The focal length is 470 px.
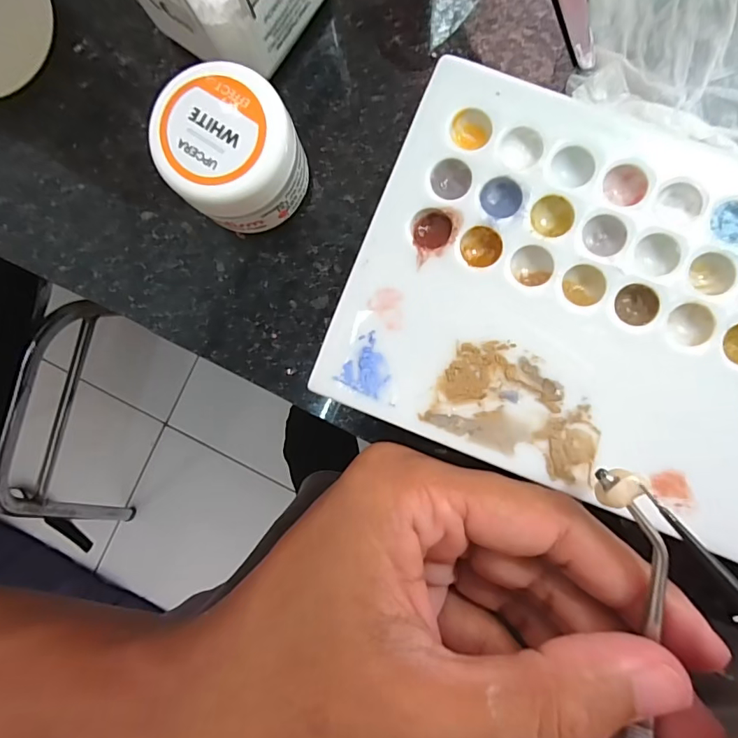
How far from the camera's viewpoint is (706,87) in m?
0.12

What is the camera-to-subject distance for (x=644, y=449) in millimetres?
117

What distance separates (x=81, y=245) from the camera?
5.49 inches

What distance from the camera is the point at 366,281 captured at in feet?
0.40

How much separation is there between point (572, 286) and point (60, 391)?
0.69 metres

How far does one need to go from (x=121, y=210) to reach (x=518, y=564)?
0.15m

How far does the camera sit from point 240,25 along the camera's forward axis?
110mm

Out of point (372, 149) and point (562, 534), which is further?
point (372, 149)

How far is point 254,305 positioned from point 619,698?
12.6 centimetres

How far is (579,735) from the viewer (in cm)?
8.9

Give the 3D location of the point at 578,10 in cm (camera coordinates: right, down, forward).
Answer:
(5.7, -9.7, 12.6)

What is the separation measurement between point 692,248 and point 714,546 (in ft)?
0.24

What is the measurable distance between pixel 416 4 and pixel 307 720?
18.2cm

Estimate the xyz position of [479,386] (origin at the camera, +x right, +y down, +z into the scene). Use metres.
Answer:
(0.029, 0.005, 0.120)

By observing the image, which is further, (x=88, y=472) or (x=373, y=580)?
(x=88, y=472)

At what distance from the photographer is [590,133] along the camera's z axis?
119 millimetres

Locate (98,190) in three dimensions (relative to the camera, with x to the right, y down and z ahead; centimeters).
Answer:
(-8.1, -5.3, 13.9)

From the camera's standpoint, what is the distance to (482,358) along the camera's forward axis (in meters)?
0.12

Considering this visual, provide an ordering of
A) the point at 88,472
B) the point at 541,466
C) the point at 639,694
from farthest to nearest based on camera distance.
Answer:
the point at 88,472
the point at 541,466
the point at 639,694

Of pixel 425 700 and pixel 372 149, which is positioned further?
pixel 372 149

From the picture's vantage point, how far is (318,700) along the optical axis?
99mm

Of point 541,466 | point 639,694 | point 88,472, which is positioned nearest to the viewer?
point 639,694

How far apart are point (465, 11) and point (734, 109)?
77 millimetres
